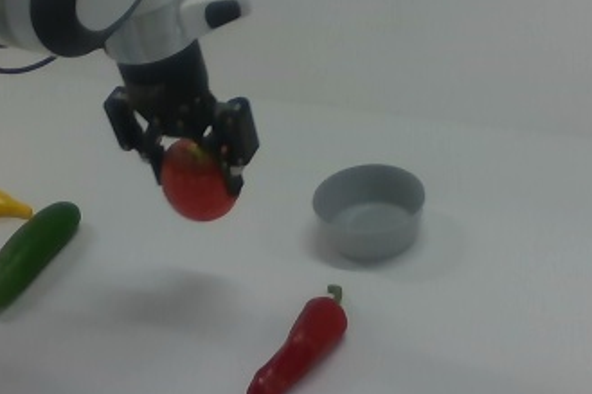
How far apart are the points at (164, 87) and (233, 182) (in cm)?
13.2
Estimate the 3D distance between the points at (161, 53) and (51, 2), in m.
0.144
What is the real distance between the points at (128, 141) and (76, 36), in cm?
24.2
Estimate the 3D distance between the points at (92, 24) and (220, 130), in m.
0.225
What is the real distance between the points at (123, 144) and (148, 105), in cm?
10.2
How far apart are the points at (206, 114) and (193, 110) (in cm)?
1.2
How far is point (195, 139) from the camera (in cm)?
98.2
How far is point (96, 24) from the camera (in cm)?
80.7
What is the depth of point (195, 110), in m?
0.966
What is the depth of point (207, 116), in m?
0.965
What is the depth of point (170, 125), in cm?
99.2
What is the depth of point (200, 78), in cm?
95.0
